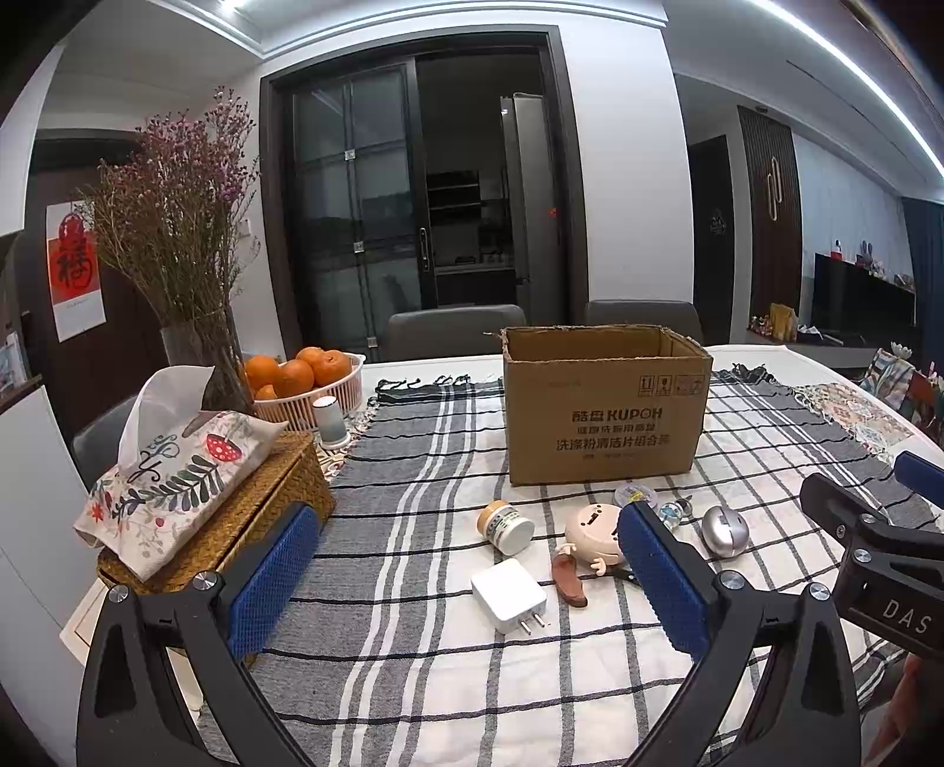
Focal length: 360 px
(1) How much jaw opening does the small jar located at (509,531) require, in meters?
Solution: Looks like 0.036m.
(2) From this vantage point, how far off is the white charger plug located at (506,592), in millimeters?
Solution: 253mm, roughly.
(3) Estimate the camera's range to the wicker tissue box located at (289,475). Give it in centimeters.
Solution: 31.0cm from the camera.
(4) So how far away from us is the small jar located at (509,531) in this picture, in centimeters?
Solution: Roughly 29.9cm.
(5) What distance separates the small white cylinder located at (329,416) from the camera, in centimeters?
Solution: It's about 51.0cm away.
